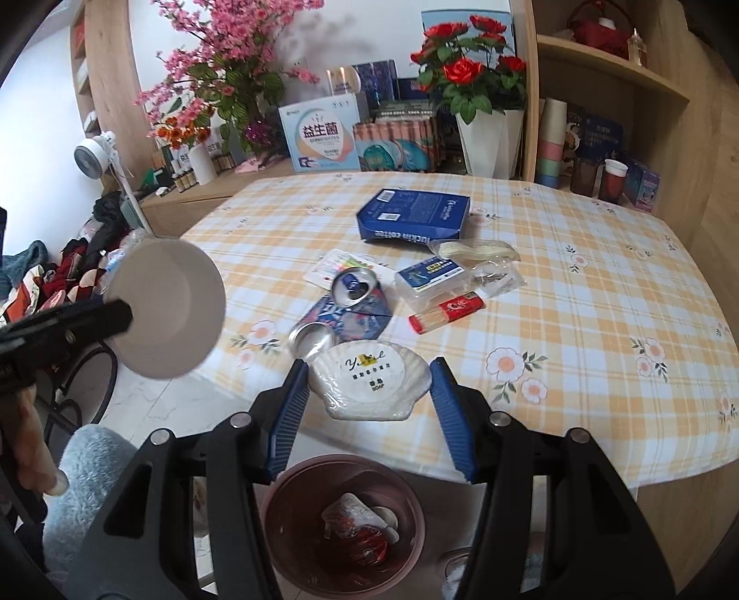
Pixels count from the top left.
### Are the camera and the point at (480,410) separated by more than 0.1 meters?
No.

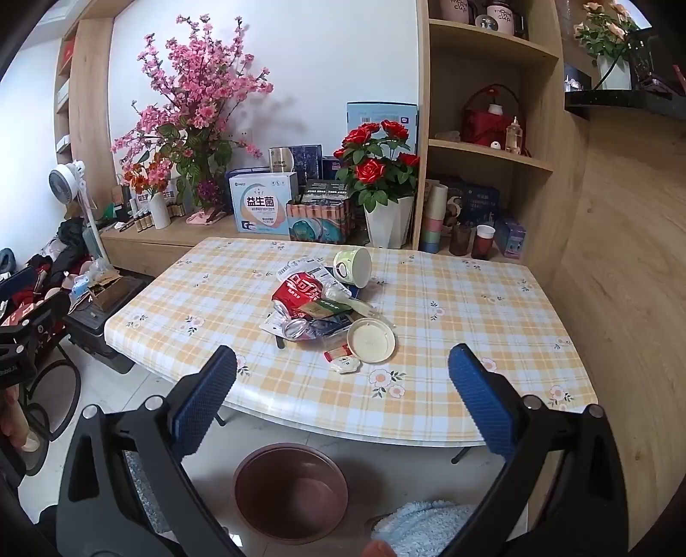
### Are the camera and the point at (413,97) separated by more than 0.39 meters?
Yes.

